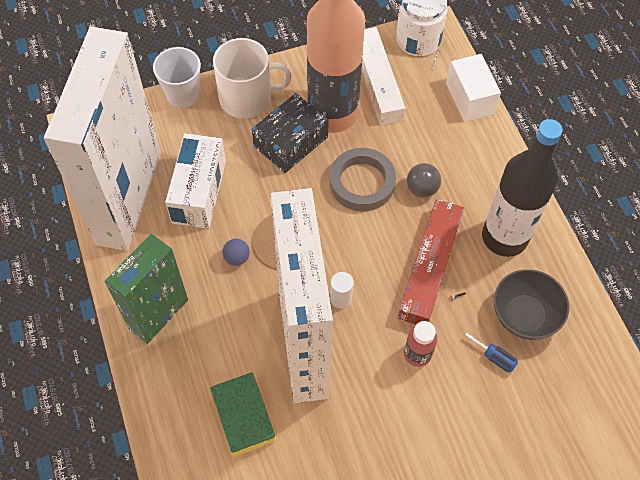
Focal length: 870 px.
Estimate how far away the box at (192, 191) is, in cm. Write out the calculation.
Physical span ≈ 14.5 cm
Endpoints: (184, 224), (206, 137)
Apparent span = √((206 − 184)² + (224 − 137)²) = 90 px
Depth = focal length × physical span ÷ apparent span = 870 × 14.5 ÷ 90 = 140.2 cm
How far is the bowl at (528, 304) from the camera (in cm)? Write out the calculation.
Physical span ≈ 11.0 cm
Endpoints: (494, 304), (568, 304)
Apparent span = 568 − 494 = 74 px
Depth = focal length × physical span ÷ apparent span = 870 × 11.0 ÷ 74 = 129.3 cm
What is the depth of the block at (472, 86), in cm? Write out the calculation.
Physical span ≈ 10.6 cm
Endpoints: (459, 59), (486, 115)
Apparent span = √((486 − 459)² + (115 − 59)²) = 62 px
Depth = focal length × physical span ÷ apparent span = 870 × 10.6 ÷ 62 = 148.7 cm
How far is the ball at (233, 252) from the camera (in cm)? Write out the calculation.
Physical span ≈ 4.2 cm
Endpoints: (222, 252), (249, 252)
Apparent span = 249 − 222 = 27 px
Depth = focal length × physical span ÷ apparent span = 870 × 4.2 ÷ 27 = 135.3 cm
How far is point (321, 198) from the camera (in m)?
1.433
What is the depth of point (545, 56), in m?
2.748
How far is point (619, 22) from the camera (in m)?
2.814
